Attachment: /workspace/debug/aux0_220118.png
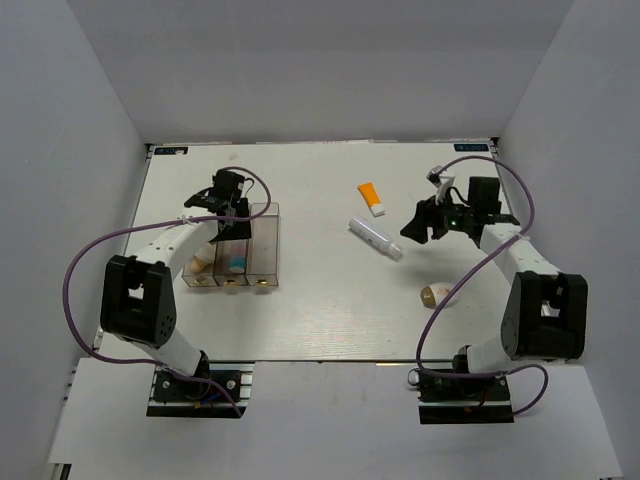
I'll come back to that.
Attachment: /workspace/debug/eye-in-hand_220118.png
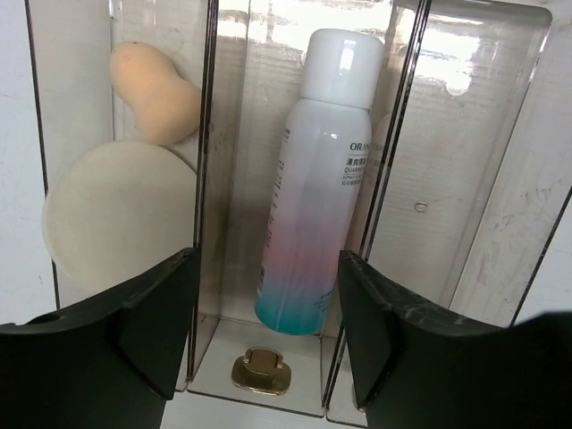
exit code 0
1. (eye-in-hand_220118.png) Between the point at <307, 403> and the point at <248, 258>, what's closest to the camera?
point at <307, 403>
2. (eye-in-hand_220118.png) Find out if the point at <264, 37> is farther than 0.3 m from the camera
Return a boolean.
False
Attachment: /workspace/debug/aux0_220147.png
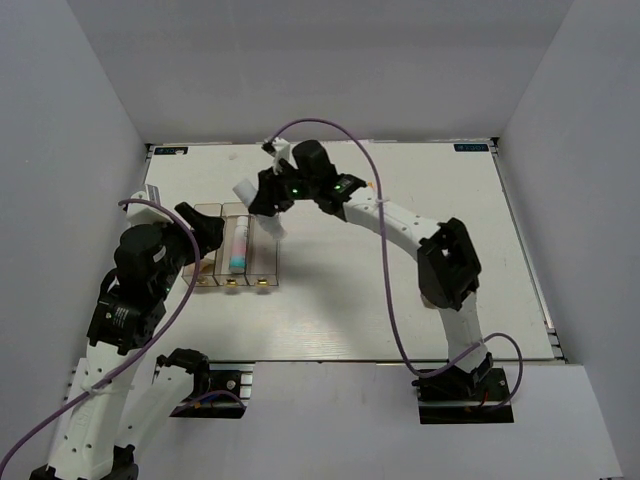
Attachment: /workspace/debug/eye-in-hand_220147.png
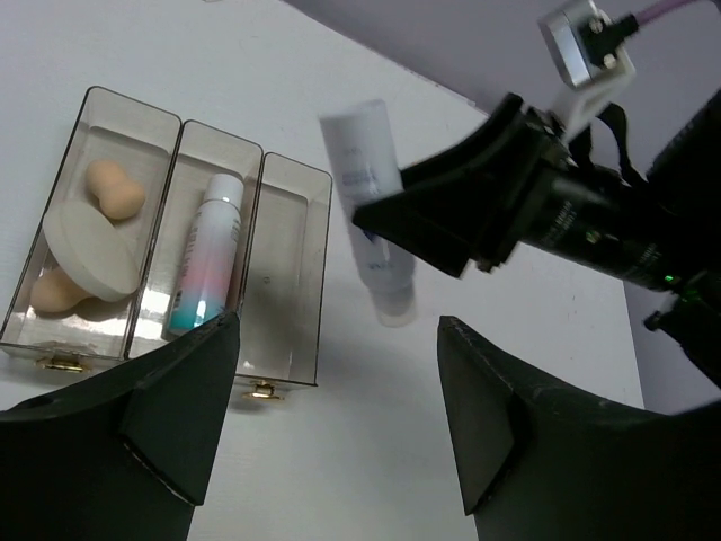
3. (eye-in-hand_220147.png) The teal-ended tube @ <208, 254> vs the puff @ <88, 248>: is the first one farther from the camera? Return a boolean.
True
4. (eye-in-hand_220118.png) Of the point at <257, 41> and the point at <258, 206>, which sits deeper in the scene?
point at <258, 206>
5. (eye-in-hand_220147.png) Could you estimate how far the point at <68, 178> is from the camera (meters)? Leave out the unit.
0.396
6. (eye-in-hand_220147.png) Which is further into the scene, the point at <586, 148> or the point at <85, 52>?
point at <85, 52>
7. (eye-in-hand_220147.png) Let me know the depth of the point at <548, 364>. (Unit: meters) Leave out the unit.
0.664
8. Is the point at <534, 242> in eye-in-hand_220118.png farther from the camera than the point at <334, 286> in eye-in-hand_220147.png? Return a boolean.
False
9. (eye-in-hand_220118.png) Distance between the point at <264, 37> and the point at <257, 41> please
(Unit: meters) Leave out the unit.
0.004
